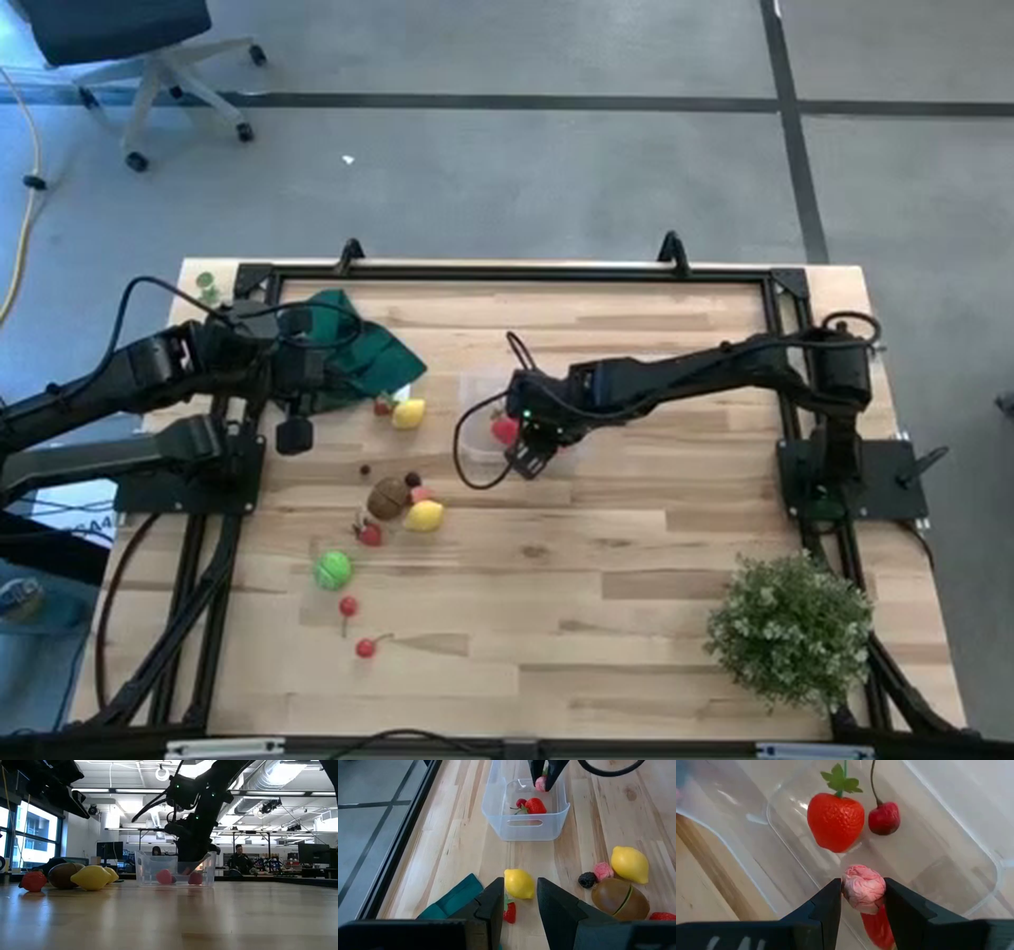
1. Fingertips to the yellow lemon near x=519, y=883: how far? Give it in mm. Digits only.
152
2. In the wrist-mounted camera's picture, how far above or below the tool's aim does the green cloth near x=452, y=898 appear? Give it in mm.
down: 115
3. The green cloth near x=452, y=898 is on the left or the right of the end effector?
left
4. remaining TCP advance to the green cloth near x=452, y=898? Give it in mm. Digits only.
158
